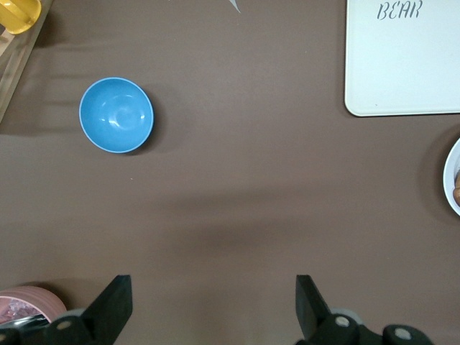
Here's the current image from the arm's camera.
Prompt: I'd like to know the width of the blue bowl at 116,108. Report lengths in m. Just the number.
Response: 0.136

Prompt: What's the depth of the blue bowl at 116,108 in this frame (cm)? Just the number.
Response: 53.7

